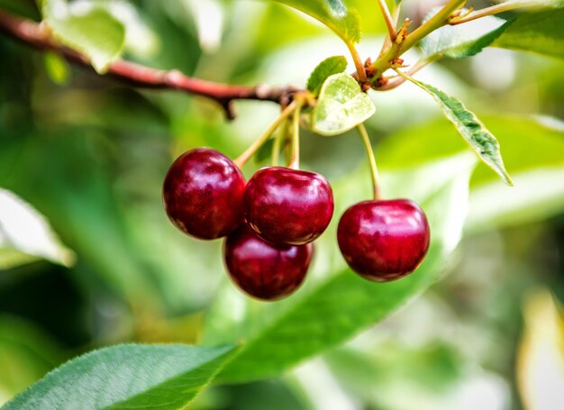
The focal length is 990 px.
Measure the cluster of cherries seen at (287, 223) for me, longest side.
At its longest, the cluster of cherries seen at (287, 223) measures roughly 0.062 m.

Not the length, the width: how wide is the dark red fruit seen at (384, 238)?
Edge to edge, the dark red fruit seen at (384, 238) spans 0.021 m.

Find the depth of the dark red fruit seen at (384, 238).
The depth of the dark red fruit seen at (384, 238) is 0.227 m.

